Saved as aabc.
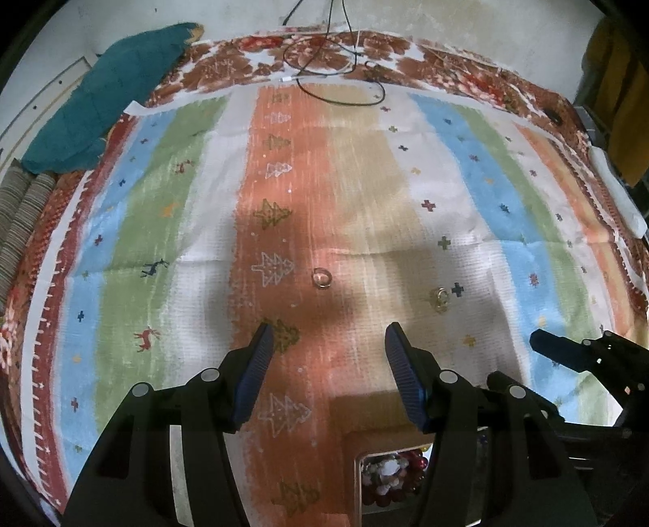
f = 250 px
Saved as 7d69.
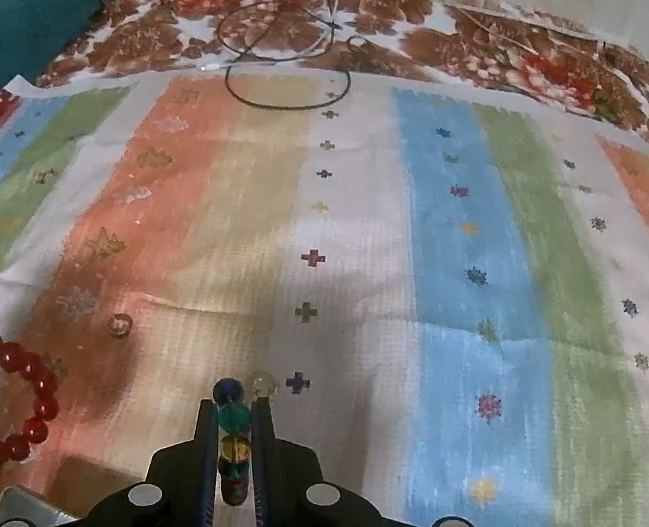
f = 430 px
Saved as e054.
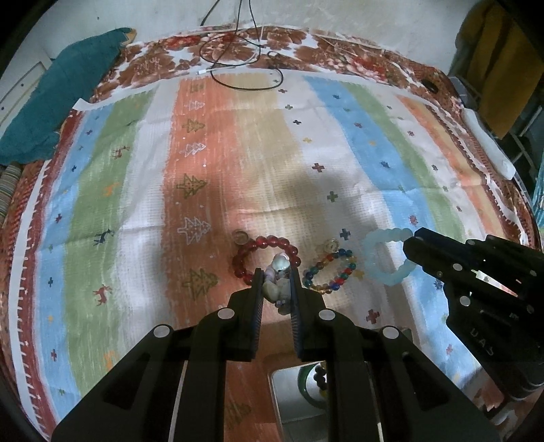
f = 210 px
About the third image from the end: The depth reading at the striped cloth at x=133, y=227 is 24.8 cm.
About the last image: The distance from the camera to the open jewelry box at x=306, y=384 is 17.3 cm.
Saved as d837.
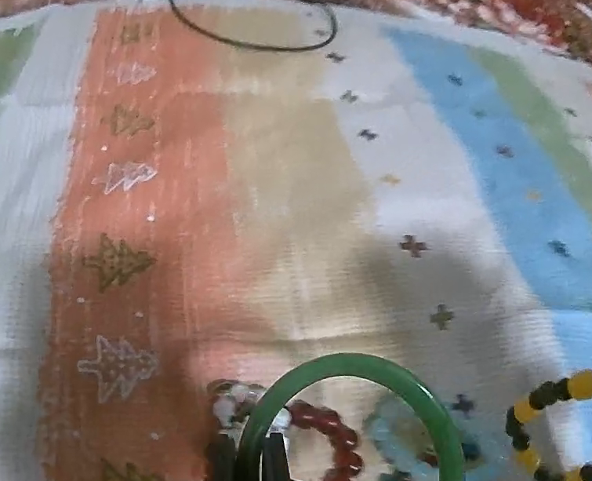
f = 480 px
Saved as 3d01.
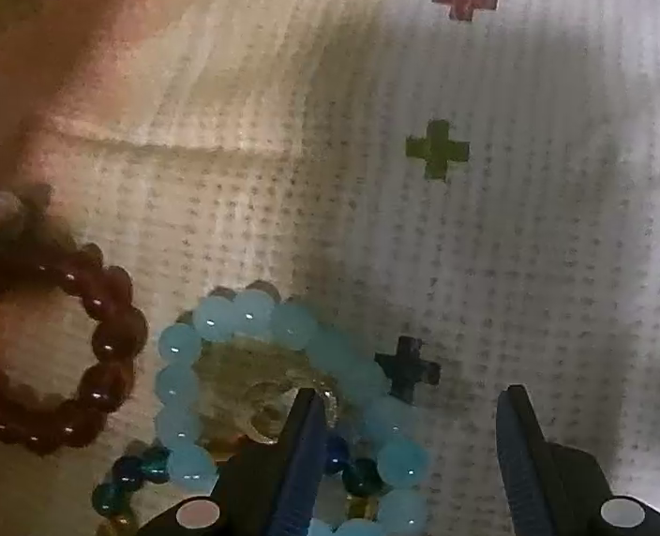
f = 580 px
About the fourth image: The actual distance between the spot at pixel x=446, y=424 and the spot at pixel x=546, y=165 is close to 38.3 cm.
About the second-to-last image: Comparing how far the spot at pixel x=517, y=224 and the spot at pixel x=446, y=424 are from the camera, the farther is the spot at pixel x=517, y=224.
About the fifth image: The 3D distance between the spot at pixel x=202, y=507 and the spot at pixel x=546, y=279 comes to 9.3 cm.
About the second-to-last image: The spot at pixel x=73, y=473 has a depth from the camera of 18.5 cm.
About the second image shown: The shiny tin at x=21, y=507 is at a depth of 15.2 cm.
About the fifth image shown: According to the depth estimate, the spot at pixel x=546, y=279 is 13.0 cm from the camera.
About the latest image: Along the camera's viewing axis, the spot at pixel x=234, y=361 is 14.2 cm out.
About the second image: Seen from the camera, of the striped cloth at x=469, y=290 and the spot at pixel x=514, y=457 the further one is the striped cloth at x=469, y=290.
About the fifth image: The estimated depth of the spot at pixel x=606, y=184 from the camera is 13.2 cm.
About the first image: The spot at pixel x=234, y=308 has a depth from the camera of 21.4 cm.
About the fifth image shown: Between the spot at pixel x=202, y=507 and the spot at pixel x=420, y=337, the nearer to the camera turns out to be the spot at pixel x=202, y=507.
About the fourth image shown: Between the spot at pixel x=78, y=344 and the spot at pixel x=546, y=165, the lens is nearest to the spot at pixel x=78, y=344.
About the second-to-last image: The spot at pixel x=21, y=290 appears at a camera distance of 23.9 cm.
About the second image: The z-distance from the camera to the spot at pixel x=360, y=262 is 34.8 cm.
